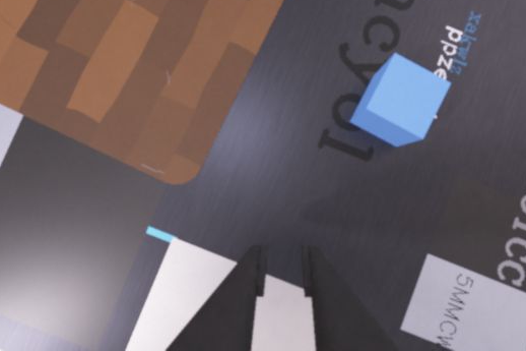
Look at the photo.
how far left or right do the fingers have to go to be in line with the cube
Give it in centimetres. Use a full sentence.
Taken left-right from the claw, the cube is located 4.4 cm right.

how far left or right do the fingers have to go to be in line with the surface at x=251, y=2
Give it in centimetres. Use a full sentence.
Taken left-right from the claw, the surface at x=251, y=2 is located 1.6 cm left.

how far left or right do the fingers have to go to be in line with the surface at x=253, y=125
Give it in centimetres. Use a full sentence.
Taken left-right from the claw, the surface at x=253, y=125 is located 1.4 cm left.

